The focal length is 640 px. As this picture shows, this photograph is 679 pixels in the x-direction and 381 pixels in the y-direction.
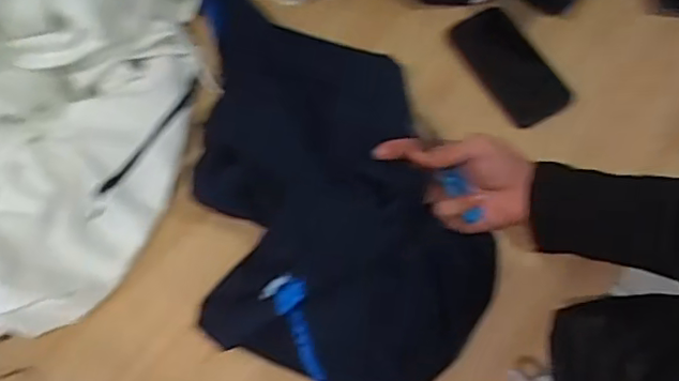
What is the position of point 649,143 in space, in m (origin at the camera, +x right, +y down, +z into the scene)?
(0.330, -0.050, 0.687)

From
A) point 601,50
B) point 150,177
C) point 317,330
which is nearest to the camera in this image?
point 317,330

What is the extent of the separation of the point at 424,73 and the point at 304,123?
16.6 cm

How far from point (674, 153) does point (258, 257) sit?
0.450m

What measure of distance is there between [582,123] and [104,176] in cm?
51.0

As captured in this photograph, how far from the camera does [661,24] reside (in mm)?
745

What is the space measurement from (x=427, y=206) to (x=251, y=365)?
0.743ft

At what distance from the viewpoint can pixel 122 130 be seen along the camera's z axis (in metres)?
0.681

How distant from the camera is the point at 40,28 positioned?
24.57 inches

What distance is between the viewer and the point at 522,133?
694 millimetres

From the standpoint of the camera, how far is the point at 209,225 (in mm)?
655

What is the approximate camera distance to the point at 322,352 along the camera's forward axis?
1.873 feet

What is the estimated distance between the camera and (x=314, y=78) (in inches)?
27.49

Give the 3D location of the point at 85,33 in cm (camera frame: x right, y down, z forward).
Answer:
(-25.4, -15.7, 63.0)

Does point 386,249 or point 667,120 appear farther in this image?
point 667,120

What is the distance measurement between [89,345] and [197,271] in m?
0.121

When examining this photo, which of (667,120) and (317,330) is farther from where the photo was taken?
(667,120)

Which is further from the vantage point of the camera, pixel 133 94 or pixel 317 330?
pixel 133 94

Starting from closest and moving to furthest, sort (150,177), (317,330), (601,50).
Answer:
(317,330)
(150,177)
(601,50)

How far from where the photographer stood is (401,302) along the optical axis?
577 millimetres

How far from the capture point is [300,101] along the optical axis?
67.4 cm

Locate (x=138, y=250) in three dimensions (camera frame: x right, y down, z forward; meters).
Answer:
(-0.204, 0.061, 0.641)

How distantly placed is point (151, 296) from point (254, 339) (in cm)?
11.5
